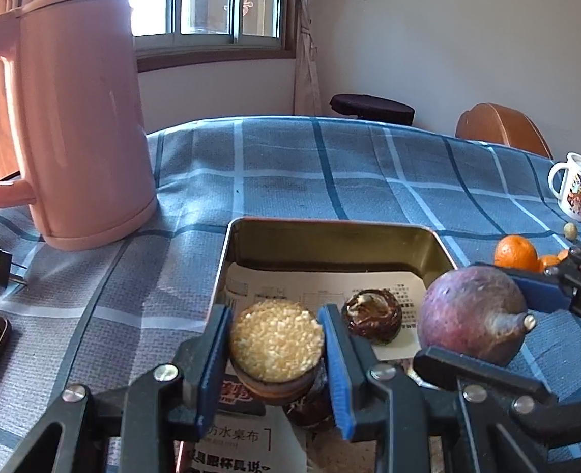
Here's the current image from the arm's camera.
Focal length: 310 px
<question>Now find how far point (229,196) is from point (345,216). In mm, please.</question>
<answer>It comes to 121 millimeters.</answer>
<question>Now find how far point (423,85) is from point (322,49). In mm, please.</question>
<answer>It comes to 879 millimeters.</answer>
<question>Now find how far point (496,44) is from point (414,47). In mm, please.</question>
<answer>It comes to 700 millimeters.</answer>
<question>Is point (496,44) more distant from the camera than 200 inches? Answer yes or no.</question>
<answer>No</answer>
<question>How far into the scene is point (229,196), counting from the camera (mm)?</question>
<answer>It's about 317 millimeters away.</answer>
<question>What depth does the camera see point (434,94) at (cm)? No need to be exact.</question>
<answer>Roughly 211 centimeters from the viewpoint.</answer>
